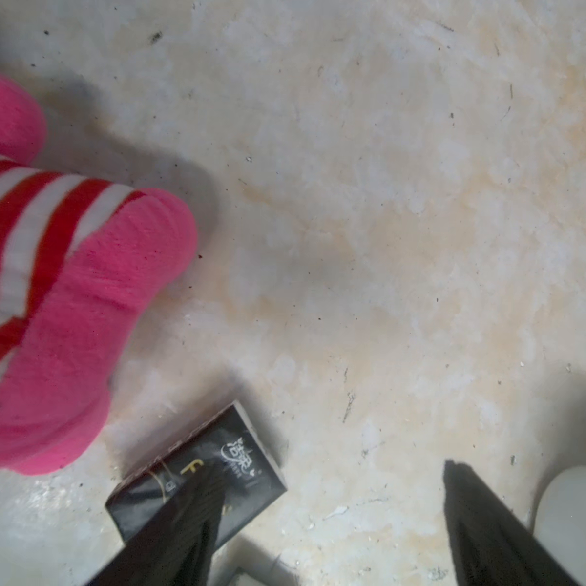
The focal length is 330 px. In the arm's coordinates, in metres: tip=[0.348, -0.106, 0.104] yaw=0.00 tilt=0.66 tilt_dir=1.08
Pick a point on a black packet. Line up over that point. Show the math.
Black packet: at (225, 440)
Where the gripper would land: (283, 410)
Offset right in the picture ≈ -0.031 m
Offset up in the picture ≈ -0.006 m
Picture right, in the arm's axes = (cos(yaw), sin(yaw)) = (cos(0.00), sin(0.00)) = (1.000, 0.000)
Picture up, in the arm's axes = (-sin(yaw), cos(yaw)) = (0.000, 1.000)
Move = offset right * picture right + offset up * picture up = -0.031 * (1.000, 0.000) + (-0.006) * (0.000, 1.000) = (-0.031, -0.006) m
Target = tip + move = (0.348, -0.106) + (-0.031, -0.006) = (0.317, -0.112) m
Length of the move = sqrt((-0.031)^2 + (-0.006)^2) = 0.032 m
Lined up already (within 0.02 m)? 0.032 >= 0.02, so no
